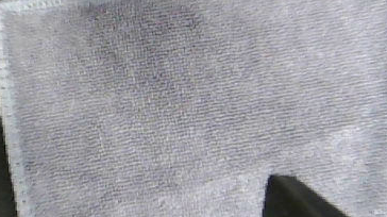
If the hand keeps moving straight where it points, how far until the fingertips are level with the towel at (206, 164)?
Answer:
Roughly 7.1 cm
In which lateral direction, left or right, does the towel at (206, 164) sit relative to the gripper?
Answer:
Right
